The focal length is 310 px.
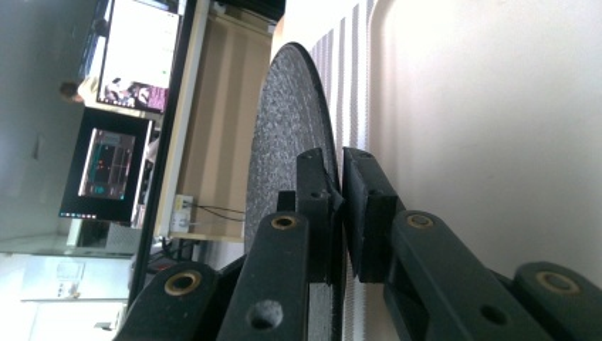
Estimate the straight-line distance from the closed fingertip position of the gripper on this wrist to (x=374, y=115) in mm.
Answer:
153

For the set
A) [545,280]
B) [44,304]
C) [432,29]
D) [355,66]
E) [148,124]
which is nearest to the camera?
[545,280]

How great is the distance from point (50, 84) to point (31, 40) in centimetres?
36.1

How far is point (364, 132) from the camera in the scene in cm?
27.5

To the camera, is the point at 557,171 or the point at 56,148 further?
the point at 56,148

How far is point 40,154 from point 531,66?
3196 mm

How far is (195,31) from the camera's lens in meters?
1.599

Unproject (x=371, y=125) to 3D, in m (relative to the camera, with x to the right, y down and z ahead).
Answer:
(0.061, -0.039, 0.268)

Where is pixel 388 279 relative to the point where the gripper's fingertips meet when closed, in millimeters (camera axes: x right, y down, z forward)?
(13, 26, -31)

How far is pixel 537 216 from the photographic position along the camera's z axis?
0.470 ft

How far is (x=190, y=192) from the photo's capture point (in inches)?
58.43

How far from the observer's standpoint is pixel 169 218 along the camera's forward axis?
1406mm

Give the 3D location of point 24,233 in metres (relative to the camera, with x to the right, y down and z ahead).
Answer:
(-2.205, 0.504, 2.442)

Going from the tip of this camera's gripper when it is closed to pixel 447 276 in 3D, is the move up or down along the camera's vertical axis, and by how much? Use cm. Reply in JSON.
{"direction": "down", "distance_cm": 1.8}

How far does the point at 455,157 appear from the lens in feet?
0.611

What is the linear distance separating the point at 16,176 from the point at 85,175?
1339 mm

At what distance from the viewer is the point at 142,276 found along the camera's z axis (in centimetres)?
94.5

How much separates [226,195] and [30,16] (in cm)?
242.1

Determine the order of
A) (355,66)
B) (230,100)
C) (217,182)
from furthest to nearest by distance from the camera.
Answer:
1. (230,100)
2. (217,182)
3. (355,66)

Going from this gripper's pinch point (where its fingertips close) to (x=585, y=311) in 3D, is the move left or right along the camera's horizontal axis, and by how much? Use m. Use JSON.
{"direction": "right", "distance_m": 0.038}

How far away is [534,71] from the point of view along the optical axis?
0.508 feet

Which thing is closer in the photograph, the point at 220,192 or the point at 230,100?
the point at 220,192

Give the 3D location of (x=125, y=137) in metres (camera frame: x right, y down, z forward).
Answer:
(-0.997, -0.190, 1.743)

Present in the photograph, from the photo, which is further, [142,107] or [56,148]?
[56,148]

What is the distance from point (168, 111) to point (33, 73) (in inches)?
81.98

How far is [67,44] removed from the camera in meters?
2.542

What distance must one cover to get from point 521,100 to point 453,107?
0.040m
